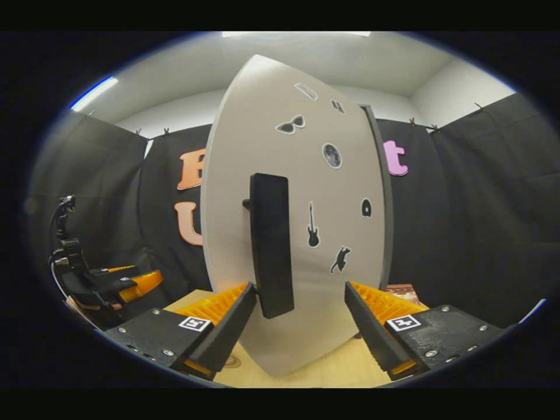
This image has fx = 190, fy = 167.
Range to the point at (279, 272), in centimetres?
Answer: 13.5 centimetres.
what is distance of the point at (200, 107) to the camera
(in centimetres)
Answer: It's about 131.3 centimetres away.
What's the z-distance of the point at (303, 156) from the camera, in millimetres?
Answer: It's roughly 180 millimetres from the lens.
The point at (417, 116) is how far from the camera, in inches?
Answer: That's 54.9 inches.
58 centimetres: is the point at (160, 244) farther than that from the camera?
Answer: yes
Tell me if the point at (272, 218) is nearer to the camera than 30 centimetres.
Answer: yes
